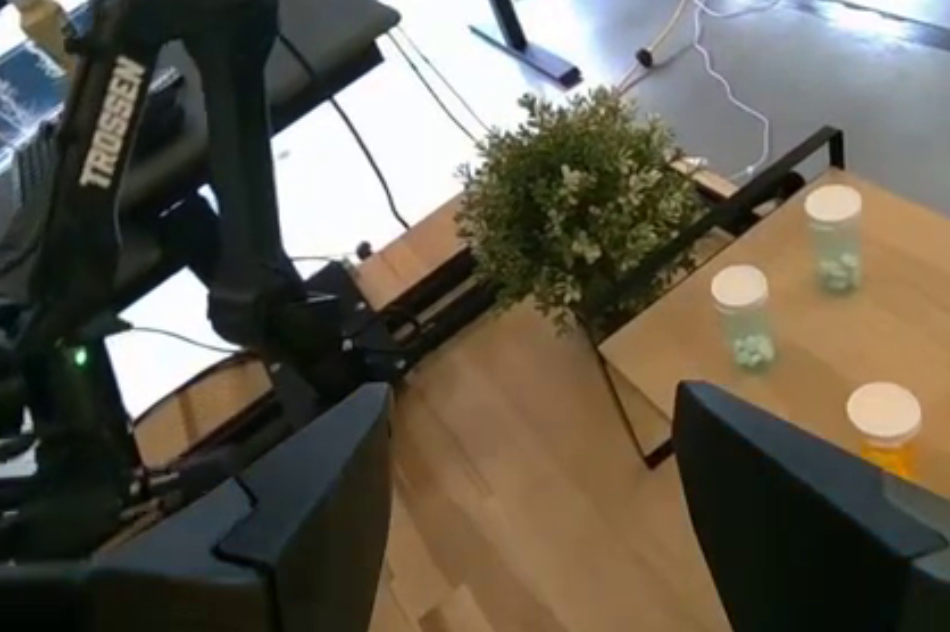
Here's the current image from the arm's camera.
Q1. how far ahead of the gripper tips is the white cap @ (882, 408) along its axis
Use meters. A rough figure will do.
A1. around 0.16 metres

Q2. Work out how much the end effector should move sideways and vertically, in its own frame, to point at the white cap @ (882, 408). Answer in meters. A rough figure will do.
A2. 0.15 metres to the right, 0.09 metres down

